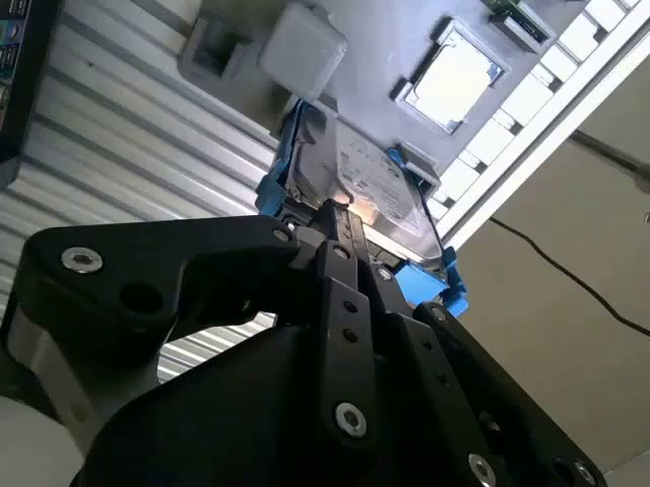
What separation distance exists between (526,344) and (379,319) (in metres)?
1.77

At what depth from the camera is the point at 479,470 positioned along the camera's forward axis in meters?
0.07

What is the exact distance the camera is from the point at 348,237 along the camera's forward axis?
141 millimetres

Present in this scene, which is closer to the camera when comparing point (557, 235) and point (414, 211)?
point (414, 211)

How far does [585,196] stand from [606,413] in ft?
4.24

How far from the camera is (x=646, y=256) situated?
1.39 meters

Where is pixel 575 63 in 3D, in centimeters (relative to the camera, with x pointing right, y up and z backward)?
(18.7, 13.2, -29.5)

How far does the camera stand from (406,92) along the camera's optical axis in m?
0.29

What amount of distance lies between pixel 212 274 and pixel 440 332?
62 mm

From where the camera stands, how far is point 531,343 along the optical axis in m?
1.63

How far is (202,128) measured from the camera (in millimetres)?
324

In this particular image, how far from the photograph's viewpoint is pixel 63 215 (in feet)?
1.20

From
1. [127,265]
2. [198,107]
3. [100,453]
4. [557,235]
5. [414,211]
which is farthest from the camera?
[557,235]

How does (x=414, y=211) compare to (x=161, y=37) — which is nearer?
(x=414, y=211)

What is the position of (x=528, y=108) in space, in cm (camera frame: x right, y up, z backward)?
(16.1, 10.5, -31.3)

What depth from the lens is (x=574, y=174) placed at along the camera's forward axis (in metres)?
1.21

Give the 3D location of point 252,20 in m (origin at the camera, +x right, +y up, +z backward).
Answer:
(-0.049, 0.153, -0.277)

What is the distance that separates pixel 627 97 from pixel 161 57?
126.0 centimetres

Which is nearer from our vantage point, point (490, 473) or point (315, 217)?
point (490, 473)

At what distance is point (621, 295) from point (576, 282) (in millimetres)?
204

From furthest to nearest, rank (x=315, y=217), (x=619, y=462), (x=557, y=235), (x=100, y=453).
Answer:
(x=619, y=462) → (x=557, y=235) → (x=315, y=217) → (x=100, y=453)

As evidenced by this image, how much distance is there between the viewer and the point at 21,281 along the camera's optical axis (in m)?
0.07

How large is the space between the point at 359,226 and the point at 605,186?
139.6 cm
